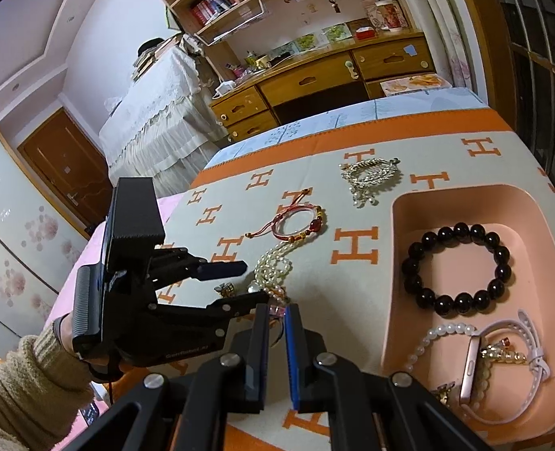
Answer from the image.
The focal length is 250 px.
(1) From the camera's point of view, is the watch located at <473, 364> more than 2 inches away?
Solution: yes
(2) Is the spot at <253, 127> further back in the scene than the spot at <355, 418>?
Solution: yes
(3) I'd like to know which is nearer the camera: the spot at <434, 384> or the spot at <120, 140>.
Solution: the spot at <434, 384>
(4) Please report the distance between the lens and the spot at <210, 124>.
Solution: 54.9 inches
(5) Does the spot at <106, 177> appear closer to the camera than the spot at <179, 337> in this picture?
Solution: no
